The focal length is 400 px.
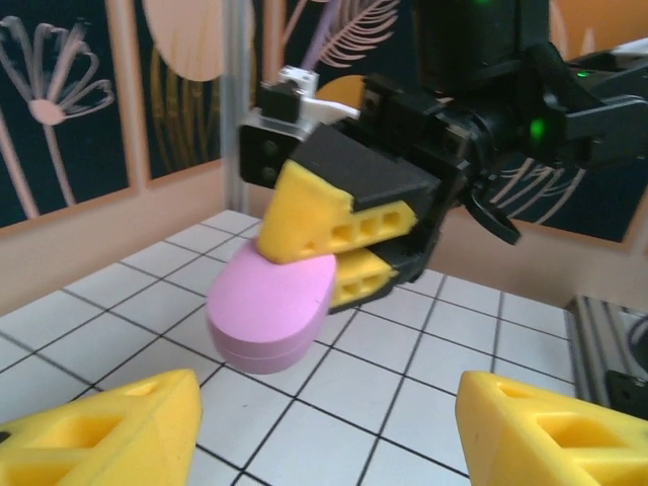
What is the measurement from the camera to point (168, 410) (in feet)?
0.254

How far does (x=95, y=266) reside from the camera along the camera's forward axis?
651mm

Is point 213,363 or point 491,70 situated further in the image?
point 213,363

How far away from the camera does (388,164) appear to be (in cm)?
16.3

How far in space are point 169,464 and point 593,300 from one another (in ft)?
2.662

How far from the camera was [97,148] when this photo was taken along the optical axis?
604 mm

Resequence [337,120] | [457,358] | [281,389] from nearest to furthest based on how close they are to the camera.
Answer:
[337,120], [281,389], [457,358]

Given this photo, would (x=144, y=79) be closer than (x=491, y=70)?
No

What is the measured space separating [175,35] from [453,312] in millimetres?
656

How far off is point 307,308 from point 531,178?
66.9 centimetres

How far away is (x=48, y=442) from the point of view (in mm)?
67

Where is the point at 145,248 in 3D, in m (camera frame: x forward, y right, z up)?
(0.742, -0.329, -0.006)

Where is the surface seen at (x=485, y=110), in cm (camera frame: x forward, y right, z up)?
(22.7, 9.3, 7.7)

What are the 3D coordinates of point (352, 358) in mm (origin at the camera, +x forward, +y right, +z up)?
(517, 40, -147)

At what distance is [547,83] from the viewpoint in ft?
0.716

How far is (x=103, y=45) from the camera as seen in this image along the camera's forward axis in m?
0.572

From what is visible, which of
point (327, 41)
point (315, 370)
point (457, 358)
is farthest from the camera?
point (327, 41)

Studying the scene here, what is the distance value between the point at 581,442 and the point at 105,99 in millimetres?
693

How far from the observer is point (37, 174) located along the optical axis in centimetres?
53.4

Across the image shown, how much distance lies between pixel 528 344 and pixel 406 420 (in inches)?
9.93

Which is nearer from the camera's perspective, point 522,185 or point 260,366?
point 260,366

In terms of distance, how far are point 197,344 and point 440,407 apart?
1.007 ft

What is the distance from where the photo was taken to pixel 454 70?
0.218m
